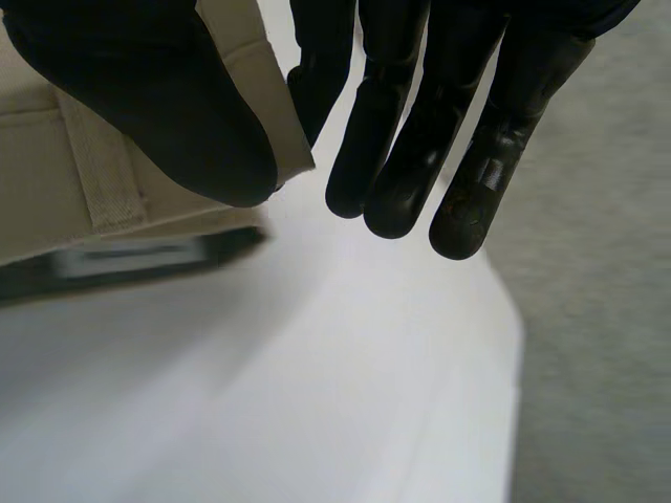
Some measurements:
How much farther from the viewer is pixel [571, 182] than pixel [409, 352] in centimetres? Just the number.
Answer:
18.5
How much farther from the viewer is pixel [287, 36] than pixel [218, 408] in centimetres? Just the number.
Answer:
25.9
Between pixel [648, 137] and pixel [652, 433], how much farther out is the latter in centimetres? Just the number.
Answer:
13.4
